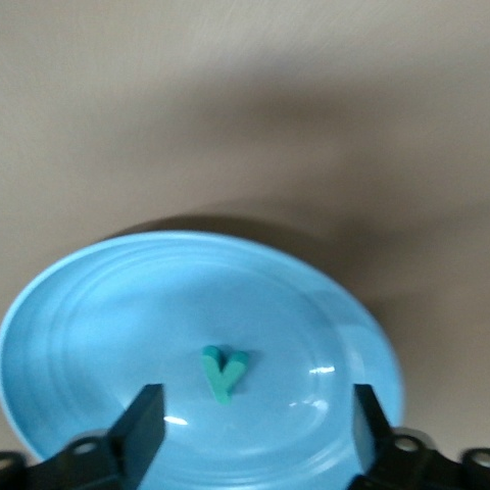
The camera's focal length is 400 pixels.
- jaw tips to the blue plate near (x=120, y=316) forward along the approach axis: 4 centimeters
- L/R offset from the jaws to the blue plate near (x=120, y=316): left 7 centimeters
